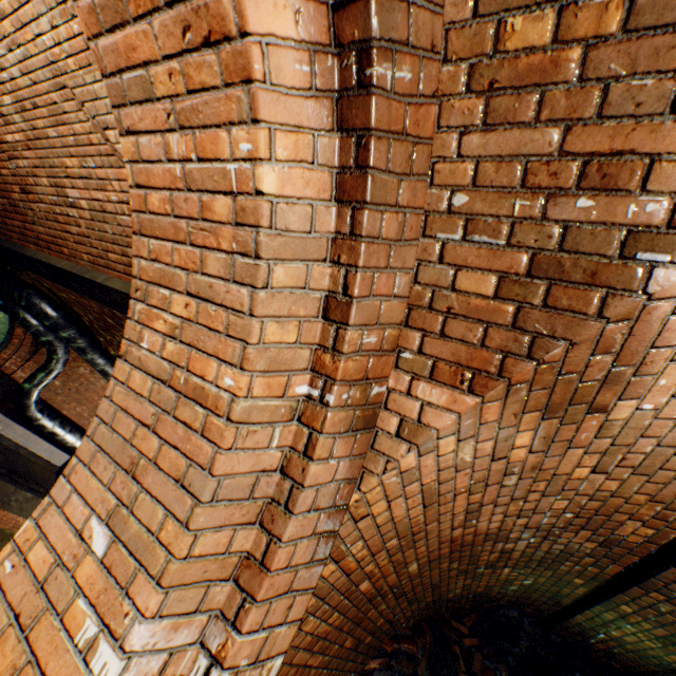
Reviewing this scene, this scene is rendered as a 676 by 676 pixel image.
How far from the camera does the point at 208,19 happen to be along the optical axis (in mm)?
777

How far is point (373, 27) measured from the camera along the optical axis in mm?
847

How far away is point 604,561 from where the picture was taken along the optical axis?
2.78m

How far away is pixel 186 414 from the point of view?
1.11 m

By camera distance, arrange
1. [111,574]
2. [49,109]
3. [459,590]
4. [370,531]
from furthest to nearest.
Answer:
1. [459,590]
2. [49,109]
3. [370,531]
4. [111,574]

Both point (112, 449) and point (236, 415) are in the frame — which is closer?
point (236, 415)

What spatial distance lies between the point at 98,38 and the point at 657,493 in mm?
3178

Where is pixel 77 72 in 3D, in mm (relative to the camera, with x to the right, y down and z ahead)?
(-1875, -1913, 2434)

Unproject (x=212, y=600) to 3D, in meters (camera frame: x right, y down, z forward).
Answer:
(-0.41, 0.86, 1.11)

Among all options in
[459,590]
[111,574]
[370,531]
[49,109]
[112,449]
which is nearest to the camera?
[111,574]

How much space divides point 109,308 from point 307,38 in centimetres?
706

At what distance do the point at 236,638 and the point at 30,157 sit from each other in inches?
203

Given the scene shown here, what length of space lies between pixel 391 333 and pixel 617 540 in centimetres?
256

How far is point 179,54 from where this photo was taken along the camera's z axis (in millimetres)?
875

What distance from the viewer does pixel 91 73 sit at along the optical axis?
2359 mm

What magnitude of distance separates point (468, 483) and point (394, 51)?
1.90 m

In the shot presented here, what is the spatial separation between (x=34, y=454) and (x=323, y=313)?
17.8 m

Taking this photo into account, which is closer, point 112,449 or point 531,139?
point 531,139

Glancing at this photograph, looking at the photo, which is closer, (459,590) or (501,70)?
(501,70)

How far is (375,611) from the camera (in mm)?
2924

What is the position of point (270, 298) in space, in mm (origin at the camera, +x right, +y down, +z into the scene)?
(-198, -117, 1000)

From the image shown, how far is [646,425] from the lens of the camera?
1.48 metres

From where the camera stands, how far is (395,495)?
165 centimetres
